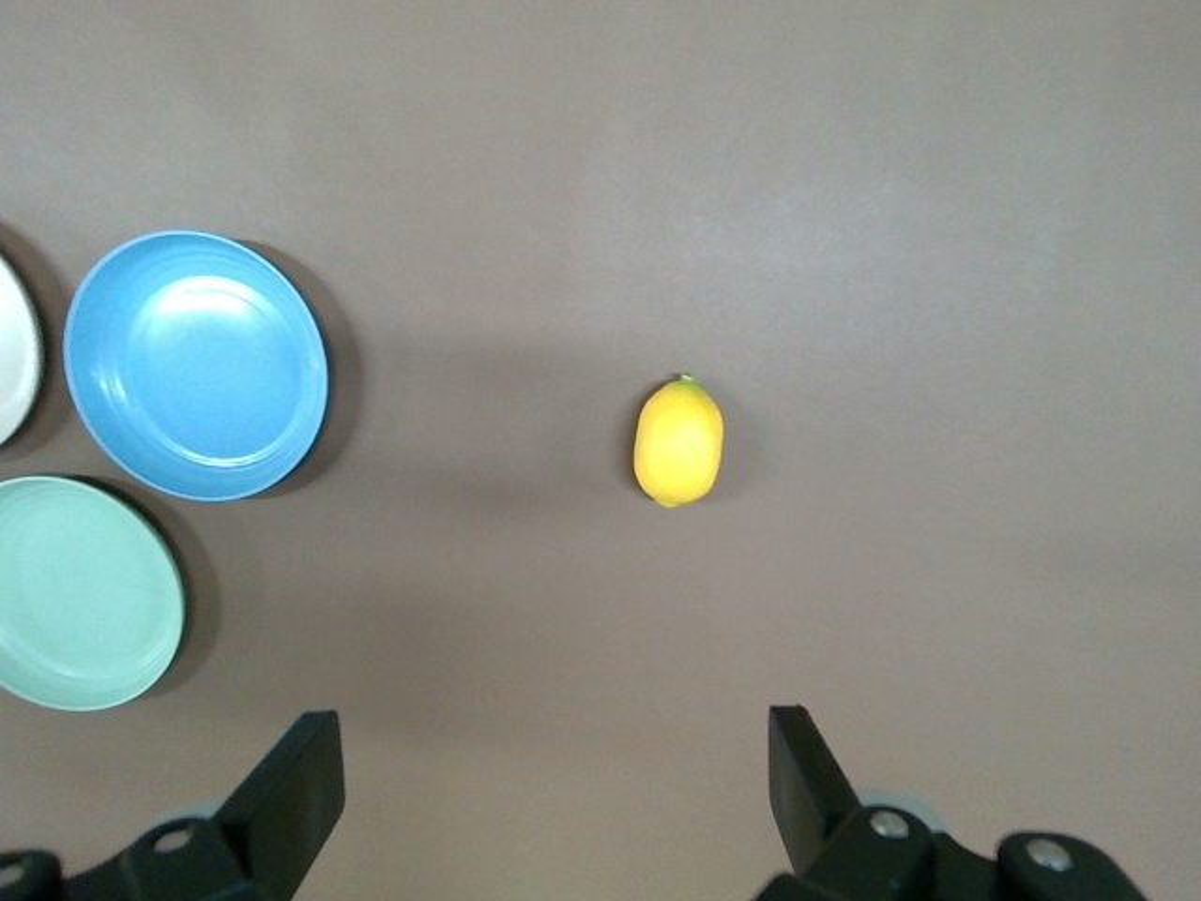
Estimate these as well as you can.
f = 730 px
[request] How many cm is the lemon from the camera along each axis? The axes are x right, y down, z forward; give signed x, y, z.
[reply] [4.8, -0.8, 48.3]
